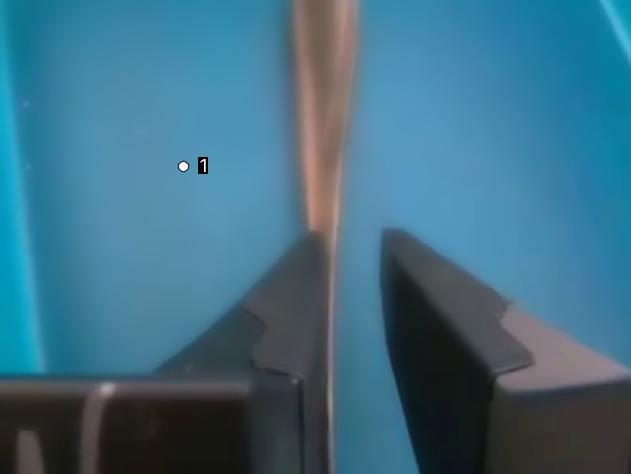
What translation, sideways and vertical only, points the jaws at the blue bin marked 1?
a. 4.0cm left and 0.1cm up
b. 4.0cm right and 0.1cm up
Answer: a.
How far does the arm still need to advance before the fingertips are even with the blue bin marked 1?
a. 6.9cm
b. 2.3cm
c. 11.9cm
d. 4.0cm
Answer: d.
